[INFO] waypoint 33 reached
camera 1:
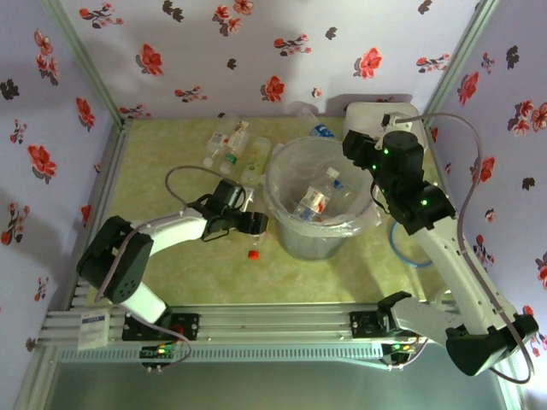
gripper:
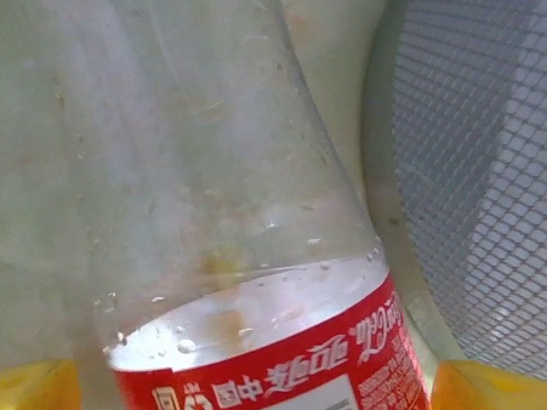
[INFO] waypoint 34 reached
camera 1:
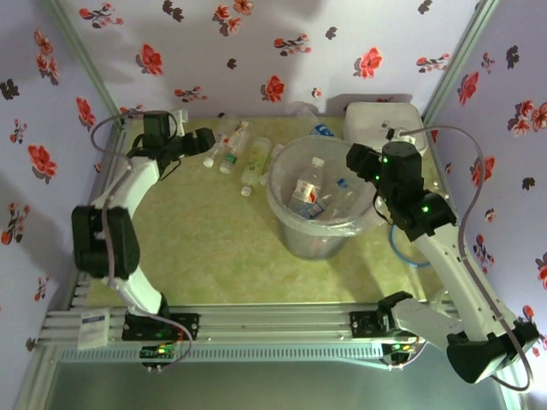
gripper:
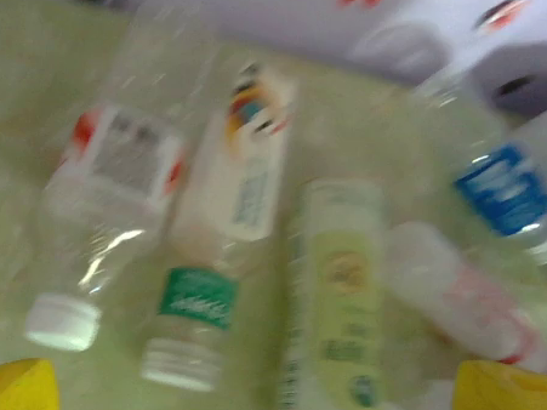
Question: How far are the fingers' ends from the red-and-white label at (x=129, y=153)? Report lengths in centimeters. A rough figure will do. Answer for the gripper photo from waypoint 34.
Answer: 18

